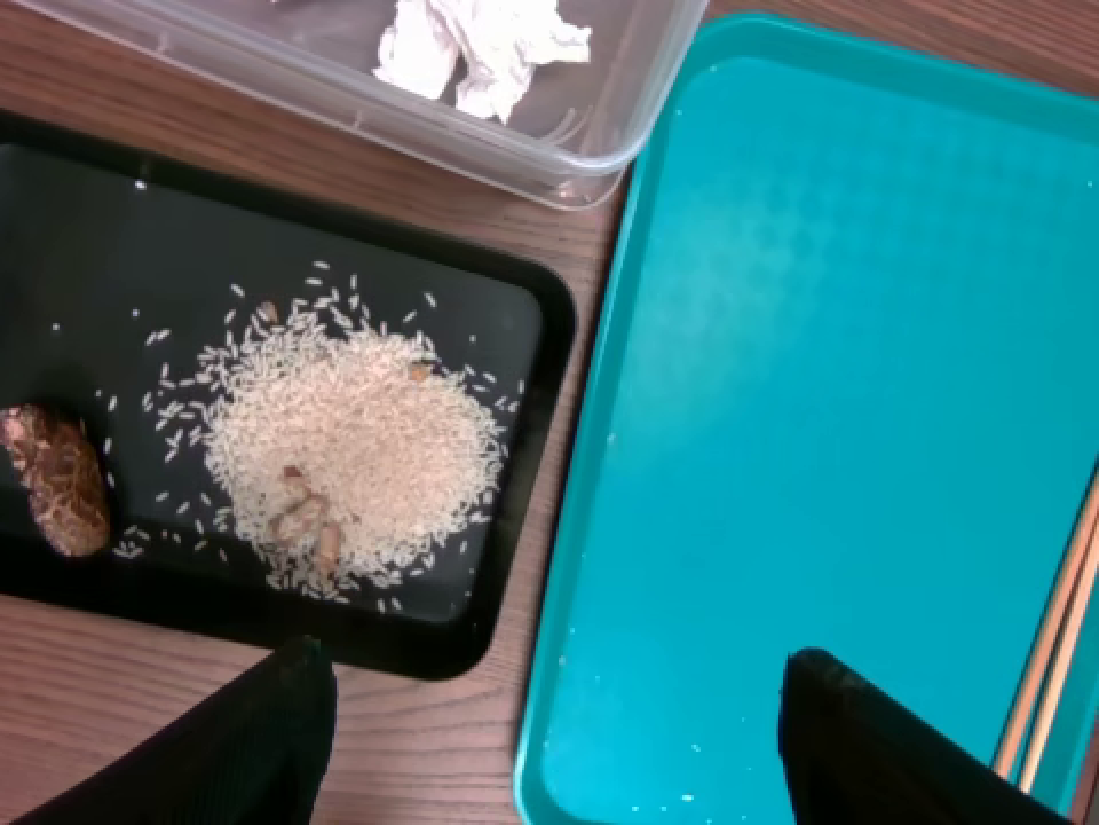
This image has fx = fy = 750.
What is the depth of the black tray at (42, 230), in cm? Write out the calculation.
Physical size ≈ 19.8 cm
Edges: (130, 616), (239, 181)
Size in pixels = √((239 − 130)² + (616 − 181)²) = 448 px
Distance from the camera = focal length × physical size ÷ size in pixels = 750 × 19.8 ÷ 448 = 33.1 cm
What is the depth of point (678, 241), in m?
0.35
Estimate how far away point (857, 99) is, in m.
0.35
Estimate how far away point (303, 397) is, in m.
0.33
